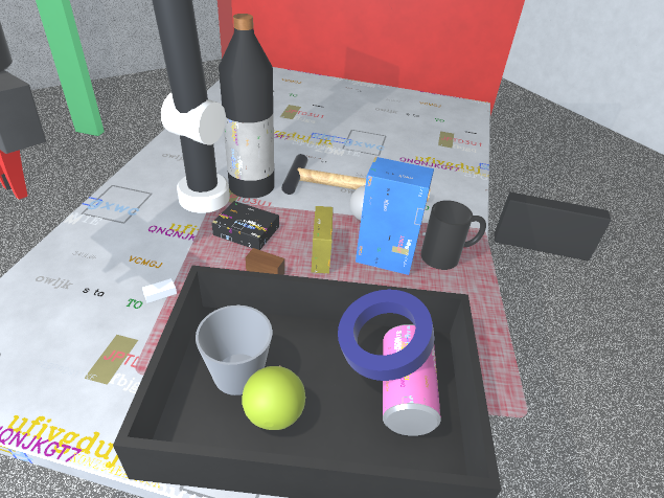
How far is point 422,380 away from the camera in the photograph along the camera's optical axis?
57.1cm

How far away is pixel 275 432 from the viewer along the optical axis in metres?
0.580

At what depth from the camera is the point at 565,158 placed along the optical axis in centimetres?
264.2

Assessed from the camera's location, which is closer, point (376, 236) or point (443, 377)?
point (443, 377)

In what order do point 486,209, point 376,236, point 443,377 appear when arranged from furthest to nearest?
point 486,209 → point 376,236 → point 443,377

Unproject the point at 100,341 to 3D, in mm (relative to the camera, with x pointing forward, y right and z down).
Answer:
(665, -311, 125)

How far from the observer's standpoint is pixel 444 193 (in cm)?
98.6

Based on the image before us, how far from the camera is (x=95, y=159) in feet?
7.678

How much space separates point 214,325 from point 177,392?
0.095 meters

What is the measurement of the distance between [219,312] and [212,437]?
0.145 metres

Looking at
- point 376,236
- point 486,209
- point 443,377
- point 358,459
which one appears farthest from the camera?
point 486,209

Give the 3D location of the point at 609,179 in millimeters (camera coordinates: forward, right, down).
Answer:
(2509, 1411, -354)

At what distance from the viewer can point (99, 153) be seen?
2.384 m

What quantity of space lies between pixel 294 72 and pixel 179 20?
0.747 metres

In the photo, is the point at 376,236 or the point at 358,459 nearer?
the point at 358,459

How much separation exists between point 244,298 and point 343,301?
0.141 metres

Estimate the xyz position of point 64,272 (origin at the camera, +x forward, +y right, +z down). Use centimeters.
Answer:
(75.6, -41.0, 3.6)

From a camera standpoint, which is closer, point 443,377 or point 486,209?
point 443,377

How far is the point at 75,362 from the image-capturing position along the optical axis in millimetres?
638

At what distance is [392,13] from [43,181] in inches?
68.31

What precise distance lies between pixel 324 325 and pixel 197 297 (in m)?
0.183

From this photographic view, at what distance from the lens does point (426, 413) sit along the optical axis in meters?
0.549

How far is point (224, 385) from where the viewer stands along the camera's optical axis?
59.6 cm
